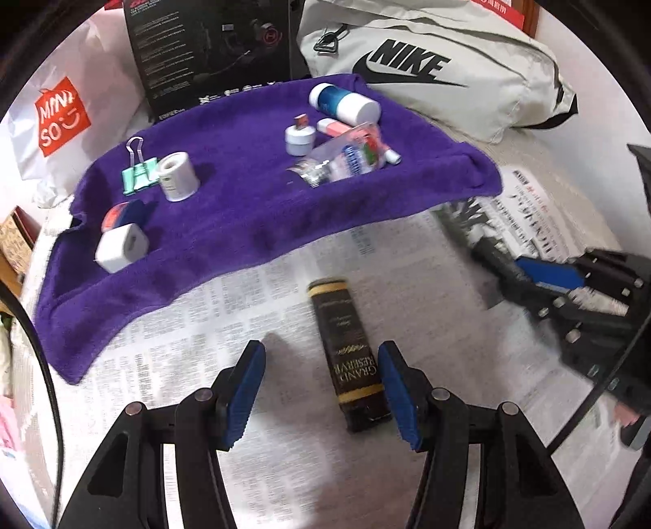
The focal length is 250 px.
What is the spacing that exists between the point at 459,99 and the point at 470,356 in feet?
0.943

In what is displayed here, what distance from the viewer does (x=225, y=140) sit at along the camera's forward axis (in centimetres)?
21.2

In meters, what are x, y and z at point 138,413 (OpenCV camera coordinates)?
(-0.061, 0.044, 0.058)

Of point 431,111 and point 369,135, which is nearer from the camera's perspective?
point 369,135

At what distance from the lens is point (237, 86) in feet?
0.840

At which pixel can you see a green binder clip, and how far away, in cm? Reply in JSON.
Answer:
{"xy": [140, 173], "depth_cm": 17.6}

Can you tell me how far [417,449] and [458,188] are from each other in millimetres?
181

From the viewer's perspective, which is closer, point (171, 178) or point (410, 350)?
point (410, 350)

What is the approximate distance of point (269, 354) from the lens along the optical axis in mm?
124

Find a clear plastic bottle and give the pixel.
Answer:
(346,157)

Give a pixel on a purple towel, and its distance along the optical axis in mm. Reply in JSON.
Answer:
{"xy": [252, 212], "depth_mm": 120}

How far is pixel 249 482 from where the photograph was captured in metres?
0.089

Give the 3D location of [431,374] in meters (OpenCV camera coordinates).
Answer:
(0.058, 0.049, 0.118)

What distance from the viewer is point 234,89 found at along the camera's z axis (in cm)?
25.9

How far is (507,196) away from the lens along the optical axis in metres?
0.182

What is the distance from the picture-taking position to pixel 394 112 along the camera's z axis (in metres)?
0.196

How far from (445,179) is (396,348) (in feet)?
0.413

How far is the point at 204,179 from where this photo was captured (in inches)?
7.20

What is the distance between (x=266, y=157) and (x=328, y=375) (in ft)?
0.590

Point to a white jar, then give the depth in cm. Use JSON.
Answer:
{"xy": [344, 104], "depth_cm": 19.6}

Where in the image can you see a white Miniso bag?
[57,118]

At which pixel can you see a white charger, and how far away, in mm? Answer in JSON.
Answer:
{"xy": [122, 247], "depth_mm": 122}

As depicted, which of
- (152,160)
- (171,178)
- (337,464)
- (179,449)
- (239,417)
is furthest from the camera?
(152,160)
